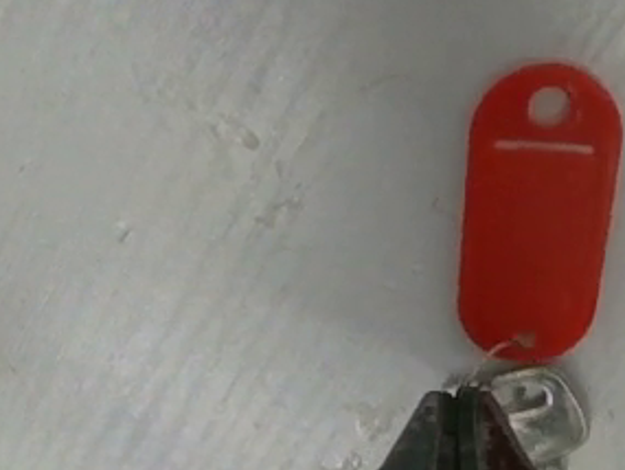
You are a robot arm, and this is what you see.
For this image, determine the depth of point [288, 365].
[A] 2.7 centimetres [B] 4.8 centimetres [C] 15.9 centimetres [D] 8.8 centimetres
C

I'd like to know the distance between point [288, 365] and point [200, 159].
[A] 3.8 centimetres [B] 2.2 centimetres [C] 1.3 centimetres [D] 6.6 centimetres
A

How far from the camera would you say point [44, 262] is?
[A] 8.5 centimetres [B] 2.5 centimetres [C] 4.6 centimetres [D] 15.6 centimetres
D

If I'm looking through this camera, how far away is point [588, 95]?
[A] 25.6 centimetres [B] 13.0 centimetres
B

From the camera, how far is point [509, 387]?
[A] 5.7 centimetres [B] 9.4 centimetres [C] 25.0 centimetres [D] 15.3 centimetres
D

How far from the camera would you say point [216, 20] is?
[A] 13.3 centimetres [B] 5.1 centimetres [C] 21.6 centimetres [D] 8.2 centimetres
A

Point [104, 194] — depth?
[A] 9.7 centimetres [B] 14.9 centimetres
B

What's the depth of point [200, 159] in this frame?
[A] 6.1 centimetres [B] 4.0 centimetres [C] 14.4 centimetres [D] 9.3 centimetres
C

